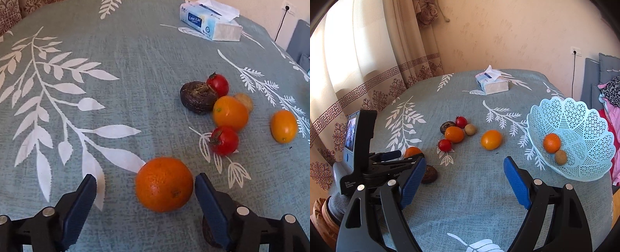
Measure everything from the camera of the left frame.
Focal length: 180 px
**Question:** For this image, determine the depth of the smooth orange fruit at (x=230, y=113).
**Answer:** around 15.4 centimetres

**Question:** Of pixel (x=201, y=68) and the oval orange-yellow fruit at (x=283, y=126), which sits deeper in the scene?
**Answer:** pixel (x=201, y=68)

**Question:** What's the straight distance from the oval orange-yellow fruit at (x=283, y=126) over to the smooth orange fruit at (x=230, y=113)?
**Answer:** around 7.7 centimetres

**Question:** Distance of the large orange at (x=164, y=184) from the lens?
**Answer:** around 10.1 centimetres

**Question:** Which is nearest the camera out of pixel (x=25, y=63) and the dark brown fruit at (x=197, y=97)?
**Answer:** the dark brown fruit at (x=197, y=97)

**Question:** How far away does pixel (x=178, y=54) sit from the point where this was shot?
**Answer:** around 25.5 centimetres

